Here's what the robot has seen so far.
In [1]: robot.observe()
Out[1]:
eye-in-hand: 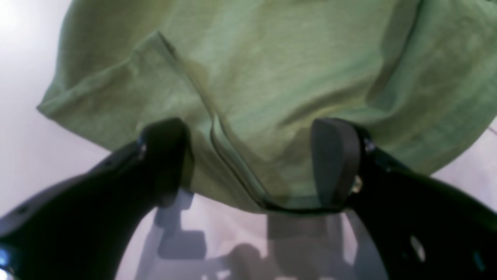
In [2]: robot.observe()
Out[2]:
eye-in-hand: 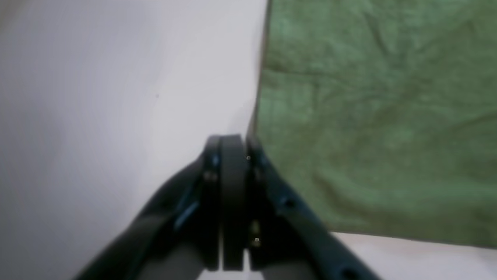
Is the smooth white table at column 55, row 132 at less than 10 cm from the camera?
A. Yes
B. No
B

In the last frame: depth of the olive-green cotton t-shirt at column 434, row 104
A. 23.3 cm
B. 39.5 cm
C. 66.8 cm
A

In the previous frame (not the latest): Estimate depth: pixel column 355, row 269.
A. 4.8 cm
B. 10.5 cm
B

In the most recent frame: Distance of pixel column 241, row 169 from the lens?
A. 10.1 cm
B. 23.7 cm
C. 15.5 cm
A

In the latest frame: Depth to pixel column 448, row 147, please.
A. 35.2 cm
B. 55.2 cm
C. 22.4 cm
C

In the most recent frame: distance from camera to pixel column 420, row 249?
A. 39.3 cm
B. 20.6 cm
B

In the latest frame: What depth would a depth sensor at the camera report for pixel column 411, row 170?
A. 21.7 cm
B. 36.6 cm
A

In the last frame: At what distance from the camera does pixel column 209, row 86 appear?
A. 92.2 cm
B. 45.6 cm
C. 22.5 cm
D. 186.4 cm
C

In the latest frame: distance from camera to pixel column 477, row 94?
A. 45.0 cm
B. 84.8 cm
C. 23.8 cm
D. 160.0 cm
C

